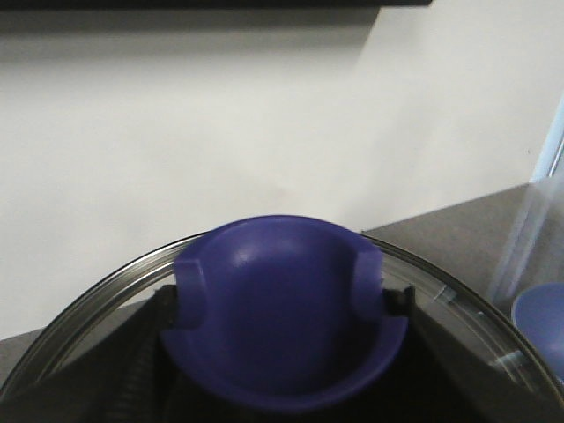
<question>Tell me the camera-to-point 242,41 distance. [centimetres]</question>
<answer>approx. 40.1 cm</answer>
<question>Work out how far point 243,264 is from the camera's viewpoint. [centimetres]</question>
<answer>approx. 12.2 cm</answer>
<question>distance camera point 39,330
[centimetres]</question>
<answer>approx. 42.8 cm</answer>
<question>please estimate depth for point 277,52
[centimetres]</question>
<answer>approx. 42.2 cm</answer>
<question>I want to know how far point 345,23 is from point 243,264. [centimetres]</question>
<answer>approx. 38.4 cm</answer>
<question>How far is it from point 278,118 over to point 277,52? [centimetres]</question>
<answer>approx. 6.6 cm</answer>
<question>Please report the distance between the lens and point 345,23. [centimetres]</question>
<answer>approx. 44.5 cm</answer>
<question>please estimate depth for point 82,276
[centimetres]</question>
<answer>approx. 42.5 cm</answer>
